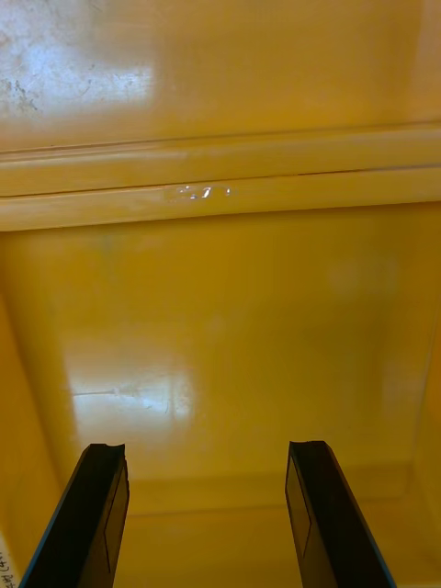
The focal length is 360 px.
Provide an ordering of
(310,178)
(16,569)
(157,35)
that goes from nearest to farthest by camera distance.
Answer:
(310,178), (157,35), (16,569)

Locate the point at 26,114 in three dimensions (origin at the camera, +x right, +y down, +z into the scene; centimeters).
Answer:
(-10.7, -9.9, 20.6)

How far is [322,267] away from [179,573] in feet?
0.865

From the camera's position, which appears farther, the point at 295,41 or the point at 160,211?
the point at 295,41

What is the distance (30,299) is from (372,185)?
220mm

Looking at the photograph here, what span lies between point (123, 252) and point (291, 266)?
0.111 meters

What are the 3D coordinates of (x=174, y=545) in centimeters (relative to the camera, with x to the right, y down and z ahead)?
(-3.2, 21.9, 30.1)

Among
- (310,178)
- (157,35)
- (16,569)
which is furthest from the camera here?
(16,569)

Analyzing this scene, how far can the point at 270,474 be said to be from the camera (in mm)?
302

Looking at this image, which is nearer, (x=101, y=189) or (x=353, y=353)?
(x=101, y=189)

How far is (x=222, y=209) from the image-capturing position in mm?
162

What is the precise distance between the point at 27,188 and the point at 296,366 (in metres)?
0.207

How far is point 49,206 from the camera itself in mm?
161

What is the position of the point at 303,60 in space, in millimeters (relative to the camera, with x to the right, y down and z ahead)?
(51, -125, 198)

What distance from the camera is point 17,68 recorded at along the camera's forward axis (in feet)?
0.649

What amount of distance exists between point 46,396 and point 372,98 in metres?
0.299

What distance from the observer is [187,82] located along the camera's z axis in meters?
0.201

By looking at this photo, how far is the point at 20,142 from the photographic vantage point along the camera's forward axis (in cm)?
21.2

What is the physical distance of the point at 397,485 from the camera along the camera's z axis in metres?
0.308

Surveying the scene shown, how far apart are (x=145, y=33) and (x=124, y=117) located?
0.044 m

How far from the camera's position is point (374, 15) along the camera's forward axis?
0.626 feet

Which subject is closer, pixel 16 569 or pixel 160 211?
pixel 160 211

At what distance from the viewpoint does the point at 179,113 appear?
207 mm
